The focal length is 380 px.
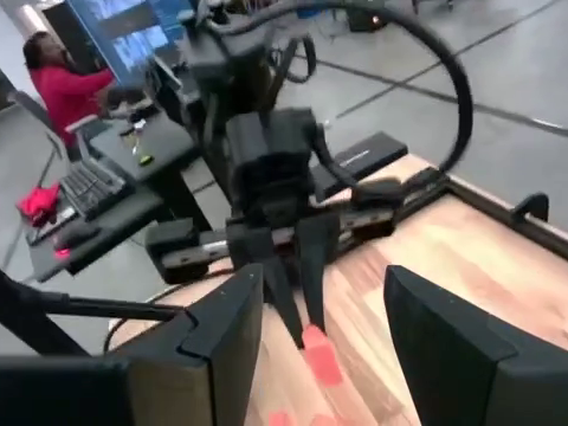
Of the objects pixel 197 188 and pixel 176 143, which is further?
pixel 197 188

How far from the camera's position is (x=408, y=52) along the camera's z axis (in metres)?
3.763

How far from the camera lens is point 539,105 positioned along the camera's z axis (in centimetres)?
236.0

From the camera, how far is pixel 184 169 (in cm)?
103.9

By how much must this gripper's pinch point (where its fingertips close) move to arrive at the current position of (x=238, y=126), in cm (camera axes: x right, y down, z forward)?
(-4.1, -7.5, 14.0)

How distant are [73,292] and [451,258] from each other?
8.349 ft

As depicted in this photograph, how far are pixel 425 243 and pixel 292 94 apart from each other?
3596mm

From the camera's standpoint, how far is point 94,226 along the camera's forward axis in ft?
3.270

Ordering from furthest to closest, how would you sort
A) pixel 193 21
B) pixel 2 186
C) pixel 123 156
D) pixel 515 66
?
pixel 2 186
pixel 515 66
pixel 123 156
pixel 193 21

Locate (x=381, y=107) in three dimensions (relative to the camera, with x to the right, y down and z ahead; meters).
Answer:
(0.791, -0.857, 3.100)

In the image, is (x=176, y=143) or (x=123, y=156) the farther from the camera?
(x=123, y=156)

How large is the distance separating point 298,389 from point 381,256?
10.73 inches

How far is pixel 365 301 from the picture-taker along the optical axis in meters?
0.624

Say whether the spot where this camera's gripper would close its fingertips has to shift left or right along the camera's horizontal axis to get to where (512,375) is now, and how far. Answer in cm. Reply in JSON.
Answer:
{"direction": "right", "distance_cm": 2.0}

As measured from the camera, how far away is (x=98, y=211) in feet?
3.481

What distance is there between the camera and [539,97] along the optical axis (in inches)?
96.01

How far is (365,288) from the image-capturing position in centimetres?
64.5

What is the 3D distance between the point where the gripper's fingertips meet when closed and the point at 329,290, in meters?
0.575

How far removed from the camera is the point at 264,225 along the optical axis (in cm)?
26.0

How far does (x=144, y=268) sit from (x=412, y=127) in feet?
6.690

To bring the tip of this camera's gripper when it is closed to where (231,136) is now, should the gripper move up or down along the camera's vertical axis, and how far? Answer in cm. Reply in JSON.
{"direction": "up", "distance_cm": 6.9}

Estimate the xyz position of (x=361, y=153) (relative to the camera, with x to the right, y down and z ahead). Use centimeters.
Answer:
(45.0, -34.6, 222.4)

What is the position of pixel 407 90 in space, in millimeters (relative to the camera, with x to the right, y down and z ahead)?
(1023, -1012, 3160)

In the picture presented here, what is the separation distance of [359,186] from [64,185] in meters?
1.278

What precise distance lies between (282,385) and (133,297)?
1.929 m

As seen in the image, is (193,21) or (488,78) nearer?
(193,21)

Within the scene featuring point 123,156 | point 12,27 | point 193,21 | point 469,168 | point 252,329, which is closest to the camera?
point 252,329
